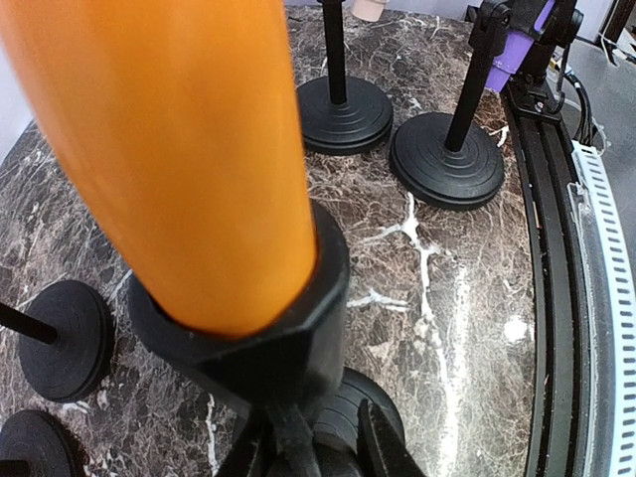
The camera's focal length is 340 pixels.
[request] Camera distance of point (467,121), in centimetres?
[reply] 24.6
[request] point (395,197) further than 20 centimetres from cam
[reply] Yes
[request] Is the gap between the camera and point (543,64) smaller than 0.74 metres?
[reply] Yes
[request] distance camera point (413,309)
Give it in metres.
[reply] 0.240
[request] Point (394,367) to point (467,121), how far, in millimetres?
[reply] 198
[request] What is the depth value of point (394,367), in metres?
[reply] 0.222
